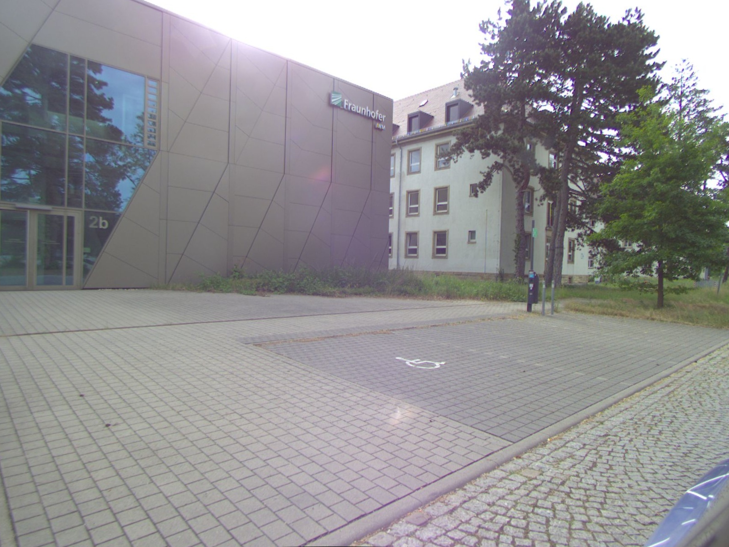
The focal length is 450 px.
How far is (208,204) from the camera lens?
1745cm

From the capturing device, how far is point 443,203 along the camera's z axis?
3903 centimetres

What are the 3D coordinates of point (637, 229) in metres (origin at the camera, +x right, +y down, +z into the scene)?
(10.99, -1.74, 18.93)

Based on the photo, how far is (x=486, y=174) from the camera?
32176 mm

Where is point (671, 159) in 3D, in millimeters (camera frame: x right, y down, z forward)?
(10964, -3931, 16827)

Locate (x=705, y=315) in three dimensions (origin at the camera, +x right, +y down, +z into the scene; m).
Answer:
(10.67, 1.26, 14.86)

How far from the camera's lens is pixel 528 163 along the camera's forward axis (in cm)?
2836

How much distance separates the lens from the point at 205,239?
57.0ft

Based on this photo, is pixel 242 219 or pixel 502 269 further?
pixel 502 269

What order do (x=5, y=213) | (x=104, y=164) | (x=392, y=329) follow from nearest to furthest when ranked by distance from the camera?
(x=392, y=329), (x=5, y=213), (x=104, y=164)

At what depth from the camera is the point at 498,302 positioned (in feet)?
59.5

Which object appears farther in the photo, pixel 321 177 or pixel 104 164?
pixel 104 164

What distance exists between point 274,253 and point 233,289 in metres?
3.66

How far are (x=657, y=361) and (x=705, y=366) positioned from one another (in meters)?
0.67

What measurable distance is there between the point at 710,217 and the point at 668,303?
326cm

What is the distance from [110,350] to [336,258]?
15.9m

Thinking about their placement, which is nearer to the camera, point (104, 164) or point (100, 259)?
point (100, 259)

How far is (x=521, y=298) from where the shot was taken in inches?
781

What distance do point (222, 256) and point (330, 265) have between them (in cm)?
569

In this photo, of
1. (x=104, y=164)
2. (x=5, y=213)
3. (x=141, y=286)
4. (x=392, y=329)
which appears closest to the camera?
(x=392, y=329)

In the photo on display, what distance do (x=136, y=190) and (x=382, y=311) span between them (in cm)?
970

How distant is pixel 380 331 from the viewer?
9903 millimetres

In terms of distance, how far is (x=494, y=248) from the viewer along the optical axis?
33498 millimetres
